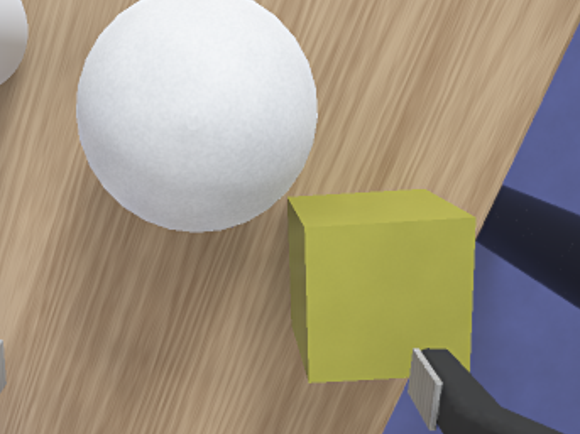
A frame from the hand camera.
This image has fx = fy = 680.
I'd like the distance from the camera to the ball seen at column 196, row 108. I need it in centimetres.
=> About 13.4 cm.
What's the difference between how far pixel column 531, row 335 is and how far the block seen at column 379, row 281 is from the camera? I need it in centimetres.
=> About 101.4 cm.
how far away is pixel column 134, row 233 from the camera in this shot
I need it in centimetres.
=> About 19.5 cm.
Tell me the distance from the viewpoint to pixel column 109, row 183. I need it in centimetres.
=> About 14.8 cm.
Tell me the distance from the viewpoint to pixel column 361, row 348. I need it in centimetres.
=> About 16.7 cm.
